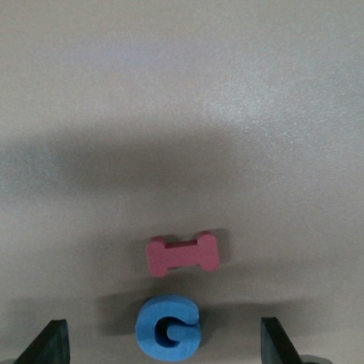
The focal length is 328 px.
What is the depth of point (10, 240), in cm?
15.6
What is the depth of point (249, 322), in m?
0.162
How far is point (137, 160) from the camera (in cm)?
14.9
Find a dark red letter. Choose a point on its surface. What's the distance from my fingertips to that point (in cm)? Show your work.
Where the fingertips would meet: at (165, 323), depth ≈ 16.4 cm
Dark red letter: at (183, 254), depth ≈ 15.0 cm
Forward = object depth - fingertip depth = 15.0 - 16.4 = -1.4 cm
Right of the fingertips ≈ 0.9 cm
Down from the fingertips ≈ -3.7 cm
Straight-line distance = √(forward² + right² + down²) = √((-1.4)² + 0.9² + (-3.7)²) = 4.1 cm
